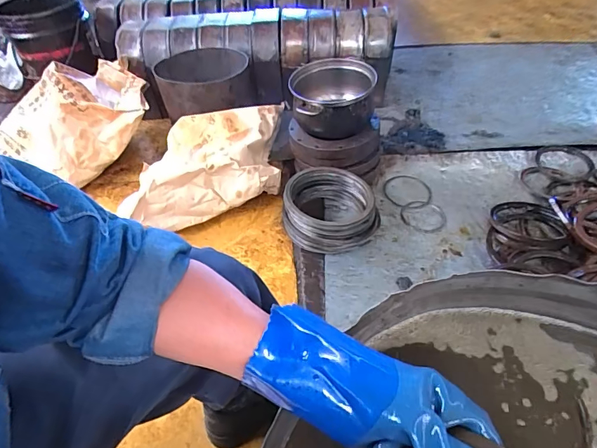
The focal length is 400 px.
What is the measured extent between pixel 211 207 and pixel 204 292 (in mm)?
721

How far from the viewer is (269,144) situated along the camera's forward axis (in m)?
1.222

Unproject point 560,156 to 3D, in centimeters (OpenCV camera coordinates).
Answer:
(78.0, -20.1, 120.3)

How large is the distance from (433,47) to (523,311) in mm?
1681

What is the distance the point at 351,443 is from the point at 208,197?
2.609 ft

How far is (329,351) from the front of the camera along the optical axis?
0.319 m

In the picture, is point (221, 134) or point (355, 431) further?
point (221, 134)

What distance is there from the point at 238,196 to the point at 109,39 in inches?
42.94

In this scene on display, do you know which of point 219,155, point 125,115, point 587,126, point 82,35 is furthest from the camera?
point 82,35

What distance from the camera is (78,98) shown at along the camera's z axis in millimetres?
1149

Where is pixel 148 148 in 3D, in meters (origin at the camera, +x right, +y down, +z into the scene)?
(-0.511, -0.255, 1.375)

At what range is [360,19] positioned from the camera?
1418 millimetres

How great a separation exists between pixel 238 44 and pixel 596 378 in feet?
4.385

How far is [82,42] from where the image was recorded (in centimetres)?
153.3

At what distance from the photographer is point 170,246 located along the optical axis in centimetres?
33.5

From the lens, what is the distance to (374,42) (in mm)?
1382

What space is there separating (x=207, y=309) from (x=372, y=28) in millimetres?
1354

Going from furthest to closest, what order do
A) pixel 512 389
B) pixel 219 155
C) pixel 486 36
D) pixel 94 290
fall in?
pixel 486 36 > pixel 219 155 > pixel 512 389 > pixel 94 290

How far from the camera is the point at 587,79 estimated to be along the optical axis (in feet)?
5.576

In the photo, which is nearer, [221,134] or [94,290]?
[94,290]

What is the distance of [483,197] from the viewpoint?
3.692 ft

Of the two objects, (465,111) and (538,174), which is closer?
(538,174)

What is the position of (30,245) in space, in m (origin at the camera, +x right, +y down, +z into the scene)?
(-0.166, 0.013, 0.251)
